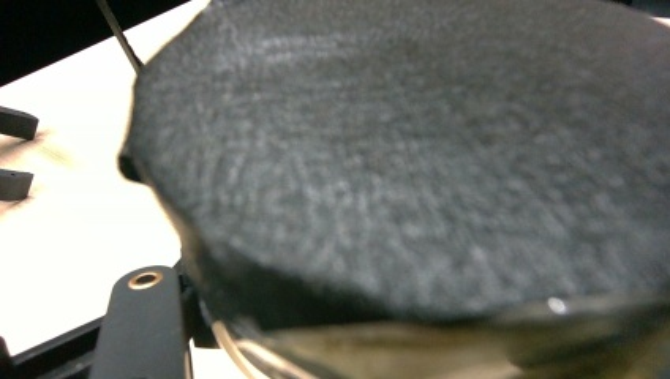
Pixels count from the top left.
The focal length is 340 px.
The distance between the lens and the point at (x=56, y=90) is 38.7cm.
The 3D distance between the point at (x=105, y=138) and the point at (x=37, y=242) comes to 11.5cm.
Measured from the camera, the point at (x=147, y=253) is 21.5cm away.
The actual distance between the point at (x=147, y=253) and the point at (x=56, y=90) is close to 30.4cm.
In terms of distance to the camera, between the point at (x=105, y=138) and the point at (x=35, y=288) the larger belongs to the point at (x=105, y=138).
